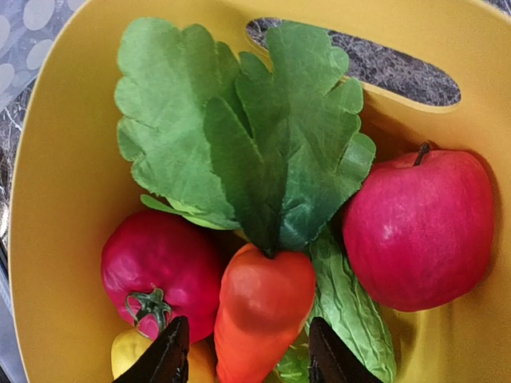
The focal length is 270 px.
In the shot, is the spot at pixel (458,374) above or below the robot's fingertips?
Below.
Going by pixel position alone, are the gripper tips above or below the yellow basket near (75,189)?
Below.
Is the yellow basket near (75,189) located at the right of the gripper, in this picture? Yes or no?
No.
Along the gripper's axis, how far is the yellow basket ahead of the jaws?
Approx. 1.7 inches.
